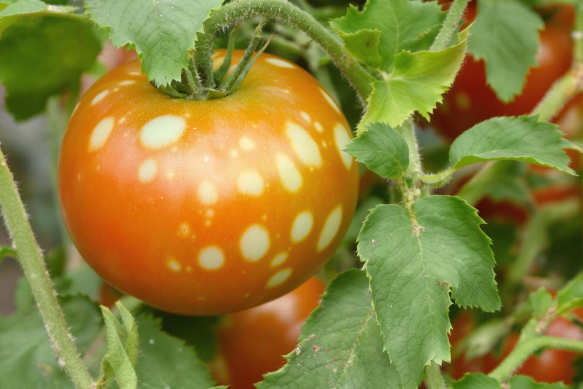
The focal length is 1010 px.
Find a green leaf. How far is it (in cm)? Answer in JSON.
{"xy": [512, 143], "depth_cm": 26.6}
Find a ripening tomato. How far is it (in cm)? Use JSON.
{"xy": [208, 186], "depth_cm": 24.5}
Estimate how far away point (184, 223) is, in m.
0.248
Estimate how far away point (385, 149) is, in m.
0.258
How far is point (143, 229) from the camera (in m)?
0.250
